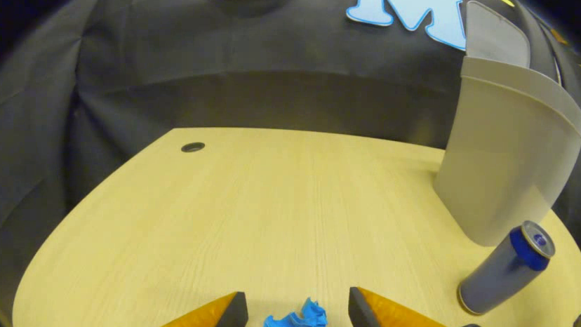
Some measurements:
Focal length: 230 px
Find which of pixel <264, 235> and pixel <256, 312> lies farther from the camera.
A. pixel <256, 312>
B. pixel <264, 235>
B.
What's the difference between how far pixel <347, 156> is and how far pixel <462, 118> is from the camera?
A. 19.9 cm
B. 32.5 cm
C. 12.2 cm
A.
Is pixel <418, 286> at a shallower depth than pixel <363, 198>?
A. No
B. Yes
B.
